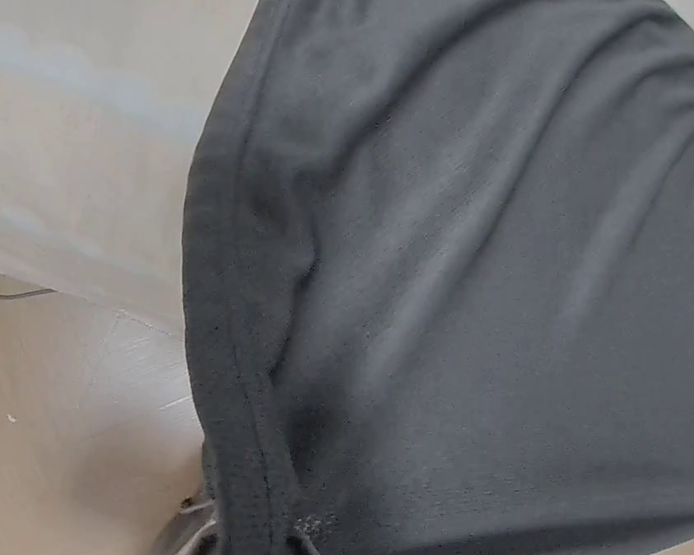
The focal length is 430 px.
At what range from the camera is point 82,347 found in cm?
49.6

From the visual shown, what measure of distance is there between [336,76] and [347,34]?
0.021 meters

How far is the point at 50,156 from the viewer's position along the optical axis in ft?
0.443

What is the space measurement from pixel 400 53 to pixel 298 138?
0.063 m

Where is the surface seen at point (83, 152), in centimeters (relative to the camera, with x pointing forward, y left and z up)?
(13.8, 9.6, 4.9)

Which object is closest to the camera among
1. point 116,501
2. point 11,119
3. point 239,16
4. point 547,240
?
point 11,119

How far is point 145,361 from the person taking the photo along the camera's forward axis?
0.530 m

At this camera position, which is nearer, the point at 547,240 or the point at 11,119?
the point at 11,119

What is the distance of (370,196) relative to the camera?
0.162 meters

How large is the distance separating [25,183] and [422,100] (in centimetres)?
16.4

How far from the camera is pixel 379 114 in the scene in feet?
0.538

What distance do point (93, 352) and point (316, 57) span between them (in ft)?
1.677

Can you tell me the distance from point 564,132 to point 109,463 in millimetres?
604

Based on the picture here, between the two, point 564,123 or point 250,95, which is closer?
point 250,95

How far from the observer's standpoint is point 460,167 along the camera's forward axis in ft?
0.574

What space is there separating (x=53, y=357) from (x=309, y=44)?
53.2cm

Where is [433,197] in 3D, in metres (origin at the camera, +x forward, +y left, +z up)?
(0.169, -0.034, 0.031)

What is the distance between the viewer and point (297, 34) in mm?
150

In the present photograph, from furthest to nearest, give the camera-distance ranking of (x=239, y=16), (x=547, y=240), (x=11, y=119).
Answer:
(x=547, y=240)
(x=239, y=16)
(x=11, y=119)

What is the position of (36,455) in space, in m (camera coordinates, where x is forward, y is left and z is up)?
(0.446, 0.408, -0.240)

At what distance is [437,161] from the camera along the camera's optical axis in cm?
17.1

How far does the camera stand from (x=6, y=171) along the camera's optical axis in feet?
0.440

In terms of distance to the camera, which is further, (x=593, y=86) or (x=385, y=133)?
(x=593, y=86)
